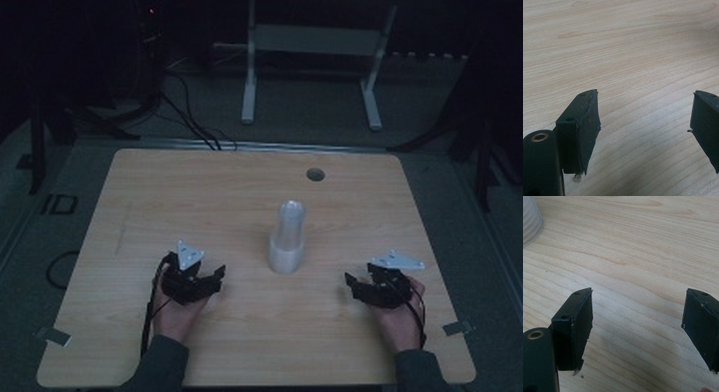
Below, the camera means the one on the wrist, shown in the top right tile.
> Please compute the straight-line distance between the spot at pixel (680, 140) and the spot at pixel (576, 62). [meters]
0.112 m
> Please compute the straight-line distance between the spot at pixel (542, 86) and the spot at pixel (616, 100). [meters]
0.062 m
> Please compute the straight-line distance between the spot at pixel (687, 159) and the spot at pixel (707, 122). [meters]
0.046 m
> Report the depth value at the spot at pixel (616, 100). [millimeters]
144 mm
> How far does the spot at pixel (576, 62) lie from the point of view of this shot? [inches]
6.6 in
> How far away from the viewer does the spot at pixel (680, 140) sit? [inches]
5.0 in
